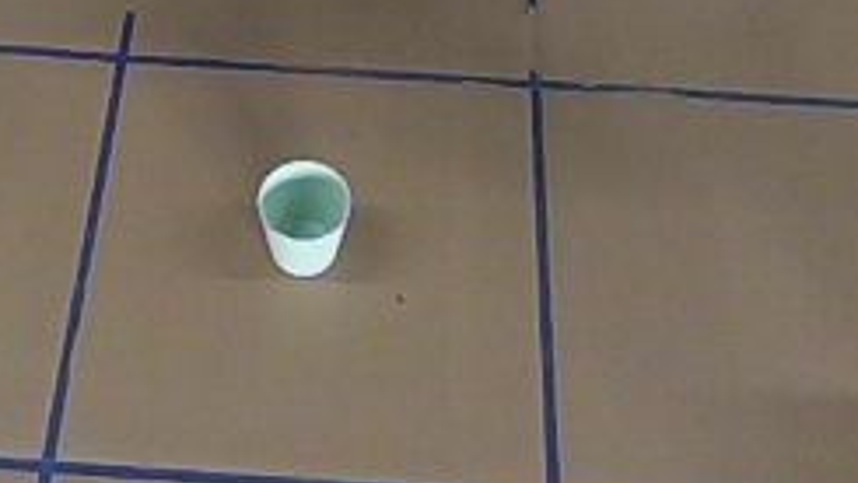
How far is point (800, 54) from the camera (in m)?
1.263
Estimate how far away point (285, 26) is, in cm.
127.7
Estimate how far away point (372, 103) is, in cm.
122.6
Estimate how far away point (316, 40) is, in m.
1.269
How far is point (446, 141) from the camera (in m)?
1.199
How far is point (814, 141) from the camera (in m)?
1.200
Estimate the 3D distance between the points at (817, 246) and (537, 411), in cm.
30.2
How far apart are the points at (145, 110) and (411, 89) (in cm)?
25.3
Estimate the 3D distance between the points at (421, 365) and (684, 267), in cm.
25.2
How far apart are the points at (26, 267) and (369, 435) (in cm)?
33.0
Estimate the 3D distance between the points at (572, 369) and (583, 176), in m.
0.193
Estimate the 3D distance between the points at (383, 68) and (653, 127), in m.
0.259
